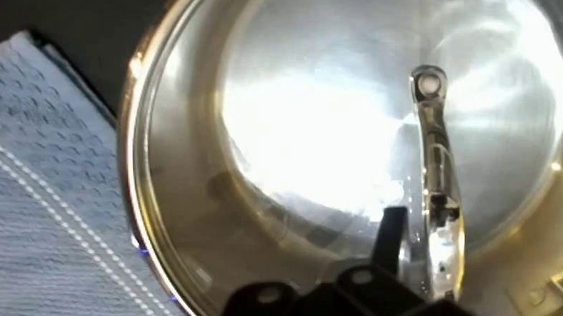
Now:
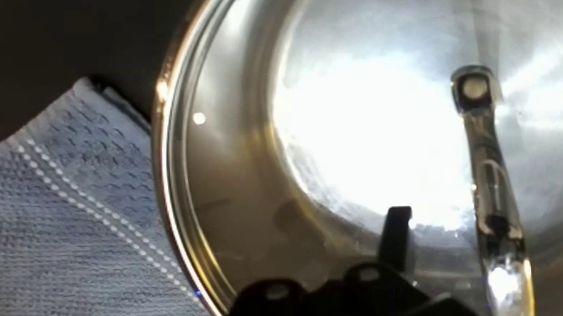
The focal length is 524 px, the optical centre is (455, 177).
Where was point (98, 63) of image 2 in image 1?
[43, 19]
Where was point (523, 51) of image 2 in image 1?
[460, 65]
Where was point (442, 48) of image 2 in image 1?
[389, 53]
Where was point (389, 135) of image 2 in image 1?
[329, 126]
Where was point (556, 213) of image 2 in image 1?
[472, 214]
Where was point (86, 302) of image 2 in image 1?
out of view
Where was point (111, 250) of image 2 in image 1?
[22, 211]
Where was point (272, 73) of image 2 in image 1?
[225, 54]
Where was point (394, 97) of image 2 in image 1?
[339, 92]
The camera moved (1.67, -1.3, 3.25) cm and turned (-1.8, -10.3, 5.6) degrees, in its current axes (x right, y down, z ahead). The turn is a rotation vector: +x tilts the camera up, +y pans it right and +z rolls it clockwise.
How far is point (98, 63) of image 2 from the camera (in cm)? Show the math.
Match in image 1: (43, 19)
Lens distortion: small
With the camera's turn undone = (43, 19) rotated by (1.8, 10.3, -5.6) degrees = (163, 52)
Shift in x = 163 − 98 = 65 px
Pixels from centre = 163 − 455 = -292 px
Depth = (focal length × move right − pixels from centre × move ahead) / shift = (524 × 1.67 − (-292) × 3.25) / 65 = (875.08 − (-949)) / 65 = 1824.08 / 65 = 28.1 cm
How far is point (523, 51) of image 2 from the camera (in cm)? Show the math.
Match in image 1: (460, 65)
Lens distortion: small
With the camera's turn undone = (460, 65) rotated by (1.8, 10.3, -5.6) degrees = (543, 41)
Shift in x = 543 − 523 = 20 px
Pixels from centre = 543 − 455 = 88 px
Depth = (focal length × move right − pixels from centre × move ahead) / shift = (524 × 1.67 − 88 × 3.25) / 20 = (875.08 − 286) / 20 = 589.08 / 20 = 29.5 cm
